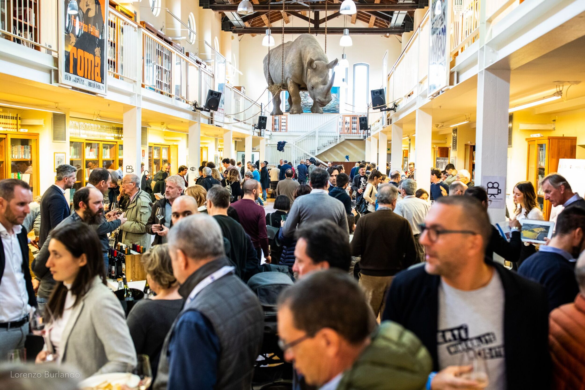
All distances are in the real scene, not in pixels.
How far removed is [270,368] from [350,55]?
90.4 feet

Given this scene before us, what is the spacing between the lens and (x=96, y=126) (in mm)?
12188

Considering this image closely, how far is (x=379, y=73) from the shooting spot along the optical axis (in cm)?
2848

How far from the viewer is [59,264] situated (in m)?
2.11

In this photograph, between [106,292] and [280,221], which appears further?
[280,221]

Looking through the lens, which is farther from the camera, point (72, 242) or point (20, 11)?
point (20, 11)

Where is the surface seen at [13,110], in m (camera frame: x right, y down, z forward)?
(-5.20, -1.58, 8.91)

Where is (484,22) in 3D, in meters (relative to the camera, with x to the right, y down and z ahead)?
(2.02, -1.82, 5.04)

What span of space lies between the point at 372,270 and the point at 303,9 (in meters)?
10.4

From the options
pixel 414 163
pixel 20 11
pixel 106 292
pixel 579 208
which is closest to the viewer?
pixel 106 292

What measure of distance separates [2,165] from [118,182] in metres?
2.36

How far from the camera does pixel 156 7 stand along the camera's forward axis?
14.1 m

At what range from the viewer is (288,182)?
384 inches

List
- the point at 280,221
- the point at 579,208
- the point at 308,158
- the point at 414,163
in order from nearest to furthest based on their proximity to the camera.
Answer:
1. the point at 579,208
2. the point at 280,221
3. the point at 414,163
4. the point at 308,158

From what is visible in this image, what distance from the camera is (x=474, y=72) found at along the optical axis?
554 cm

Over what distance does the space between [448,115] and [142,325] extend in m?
10.4

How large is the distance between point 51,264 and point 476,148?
453cm

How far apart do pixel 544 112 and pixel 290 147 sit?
18.5 meters

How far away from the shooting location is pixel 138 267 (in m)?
4.53

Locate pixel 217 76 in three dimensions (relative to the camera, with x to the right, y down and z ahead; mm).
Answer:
(-3025, -4757, 19203)

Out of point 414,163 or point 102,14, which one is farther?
point 414,163

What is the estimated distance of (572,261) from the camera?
2.46 metres

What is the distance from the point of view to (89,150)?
11.8 metres
